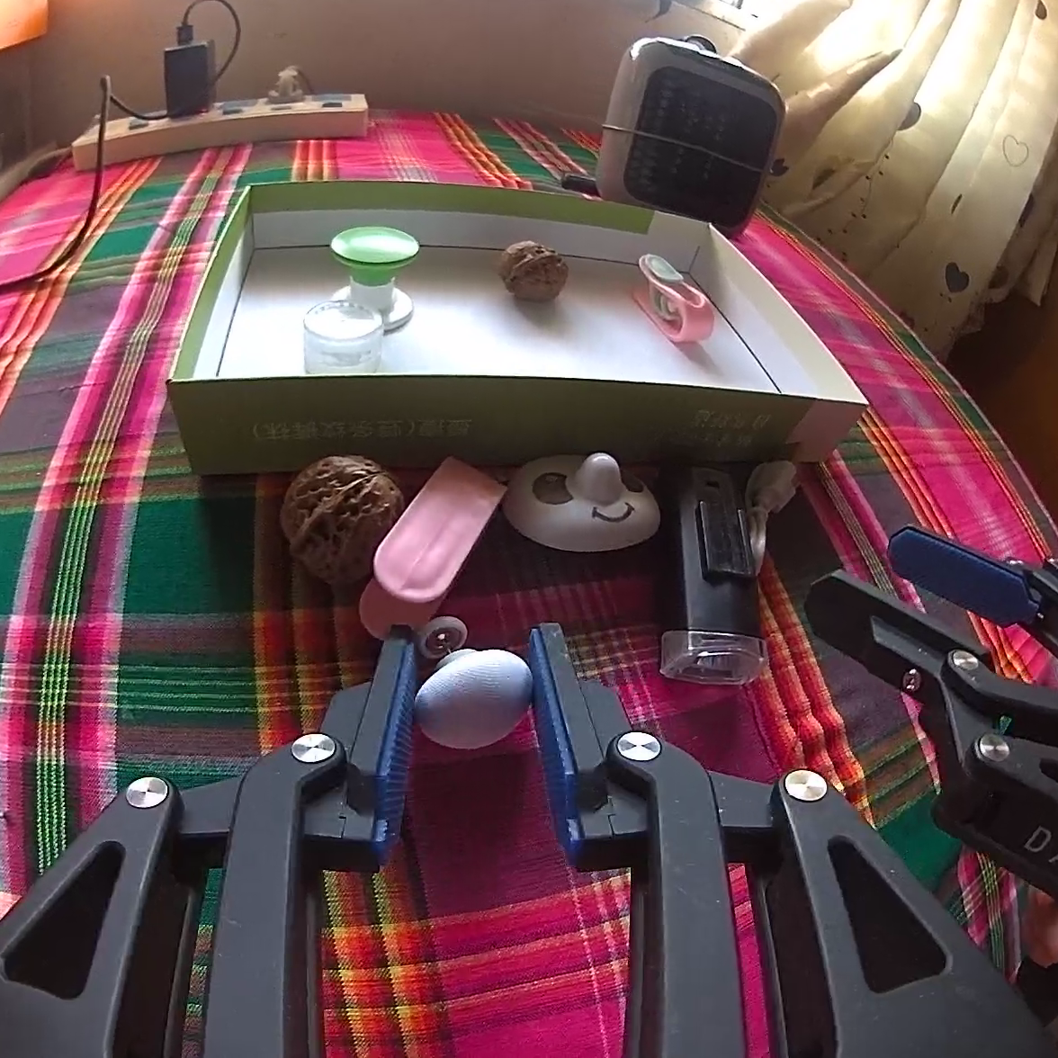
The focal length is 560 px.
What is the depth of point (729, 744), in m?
0.125
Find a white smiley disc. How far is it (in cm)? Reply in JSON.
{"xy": [585, 506], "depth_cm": 13.9}
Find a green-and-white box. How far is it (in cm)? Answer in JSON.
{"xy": [499, 429], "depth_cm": 15.4}
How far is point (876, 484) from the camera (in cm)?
20.4
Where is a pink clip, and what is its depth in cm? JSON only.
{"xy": [436, 542], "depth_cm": 12.3}
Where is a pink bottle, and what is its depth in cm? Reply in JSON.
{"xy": [675, 308], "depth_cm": 22.6}
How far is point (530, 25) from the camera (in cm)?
42.5
